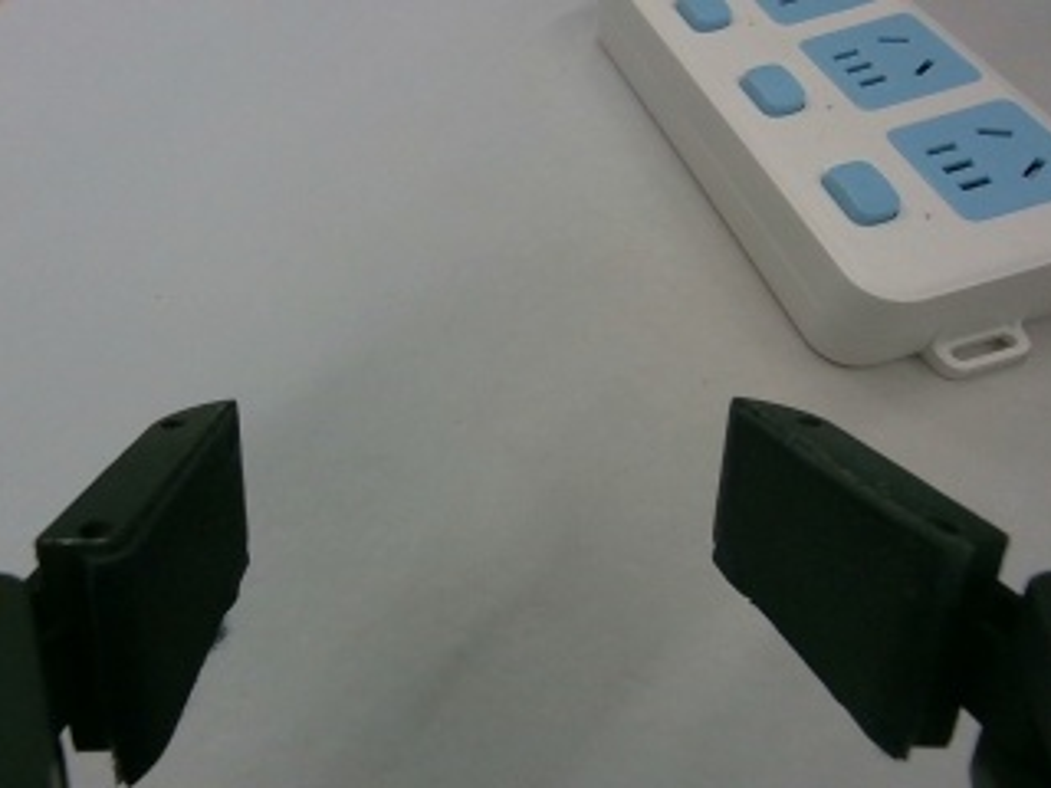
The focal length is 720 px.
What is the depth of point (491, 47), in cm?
26.9
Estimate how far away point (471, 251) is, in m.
0.218
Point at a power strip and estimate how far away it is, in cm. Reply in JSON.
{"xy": [921, 211], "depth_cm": 16.9}
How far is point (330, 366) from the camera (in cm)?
20.2
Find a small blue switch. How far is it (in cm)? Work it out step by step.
Location: (855, 182)
Edge pixels: (838, 168), (889, 219)
Size in pixels = sqrt((889 - 838)**2 + (219 - 168)**2) = 72 px
True size ~ 1.8 cm
Depth = focal length * true size / size in pixels = 720 * 1.8 / 72 = 18.0 cm
